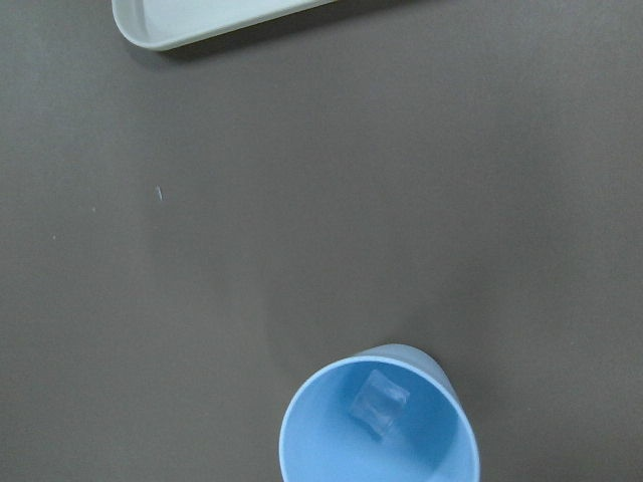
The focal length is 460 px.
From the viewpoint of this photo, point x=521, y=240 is 24.0 cm away.
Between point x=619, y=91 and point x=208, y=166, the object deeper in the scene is point x=208, y=166.
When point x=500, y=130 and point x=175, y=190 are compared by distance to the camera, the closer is point x=500, y=130.
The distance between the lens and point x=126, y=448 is 30.1 cm.
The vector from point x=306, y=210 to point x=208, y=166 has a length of 7.1 cm.
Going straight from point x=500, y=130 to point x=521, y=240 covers 5.9 cm.
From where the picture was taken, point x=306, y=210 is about 27.3 cm away.
